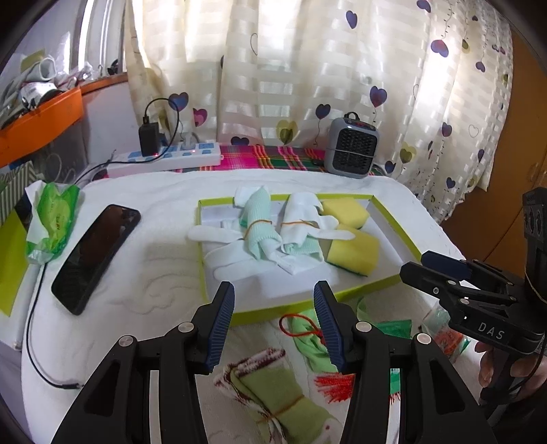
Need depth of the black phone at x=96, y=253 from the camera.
The distance between the lens and the black phone at x=96, y=253 is 18.7 centimeters.
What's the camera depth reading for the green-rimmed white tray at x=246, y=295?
Looking through the camera, the green-rimmed white tray at x=246, y=295 is about 20.1 centimeters away.
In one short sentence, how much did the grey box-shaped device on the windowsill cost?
The photo can't show what it cost.
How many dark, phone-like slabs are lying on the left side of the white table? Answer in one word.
One
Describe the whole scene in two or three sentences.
A black gripper reaches over a white table by a window, where a shallow tray and several crumpled or rolled cloths are laid out. A dark, phone-like object lies to the left, and pale curtains with heart shapes hang behind. Part of a person's hand shows at the right edge.
